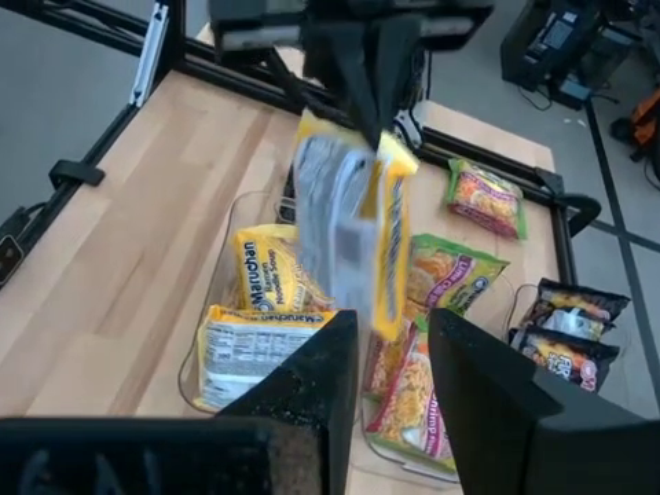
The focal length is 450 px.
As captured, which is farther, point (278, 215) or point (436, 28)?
point (278, 215)

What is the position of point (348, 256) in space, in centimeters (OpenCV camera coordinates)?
(1.3, 0.6, 29.1)

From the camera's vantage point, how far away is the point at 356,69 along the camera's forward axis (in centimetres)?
27.2

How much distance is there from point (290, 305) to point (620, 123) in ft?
10.076

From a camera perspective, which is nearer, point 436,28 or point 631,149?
point 436,28

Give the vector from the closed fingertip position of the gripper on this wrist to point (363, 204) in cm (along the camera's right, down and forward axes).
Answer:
(0.6, -4.6, 17.0)

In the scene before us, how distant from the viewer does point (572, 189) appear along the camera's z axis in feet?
7.578

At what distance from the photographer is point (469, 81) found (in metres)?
2.630

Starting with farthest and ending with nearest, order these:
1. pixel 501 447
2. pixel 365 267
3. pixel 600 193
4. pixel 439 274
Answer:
pixel 600 193 > pixel 439 274 > pixel 365 267 > pixel 501 447

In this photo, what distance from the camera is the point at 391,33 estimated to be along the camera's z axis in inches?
10.63

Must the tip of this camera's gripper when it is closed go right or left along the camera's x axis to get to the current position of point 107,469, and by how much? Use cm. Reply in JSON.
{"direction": "left", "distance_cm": 3.3}

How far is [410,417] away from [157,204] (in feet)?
1.363

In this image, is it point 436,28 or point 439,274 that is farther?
point 439,274

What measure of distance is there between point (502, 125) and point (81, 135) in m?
2.076

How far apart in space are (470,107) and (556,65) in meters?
0.742

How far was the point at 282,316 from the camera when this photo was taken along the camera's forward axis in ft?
1.450

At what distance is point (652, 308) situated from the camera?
196.0cm

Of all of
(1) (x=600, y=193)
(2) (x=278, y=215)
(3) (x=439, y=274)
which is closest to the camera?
(3) (x=439, y=274)

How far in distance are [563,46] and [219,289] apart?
2826 mm

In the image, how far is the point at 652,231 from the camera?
7.541ft

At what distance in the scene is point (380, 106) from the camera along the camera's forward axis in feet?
0.907

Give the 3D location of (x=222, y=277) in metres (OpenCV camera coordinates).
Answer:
(-0.134, 0.037, 0.561)

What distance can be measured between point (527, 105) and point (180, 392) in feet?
9.135

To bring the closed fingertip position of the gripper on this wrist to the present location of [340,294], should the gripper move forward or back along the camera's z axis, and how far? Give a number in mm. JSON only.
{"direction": "forward", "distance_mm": 200}

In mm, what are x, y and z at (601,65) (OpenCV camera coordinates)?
(1670, -1120, 2630)

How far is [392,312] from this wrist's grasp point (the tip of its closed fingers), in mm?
190

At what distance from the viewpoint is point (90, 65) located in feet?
6.142
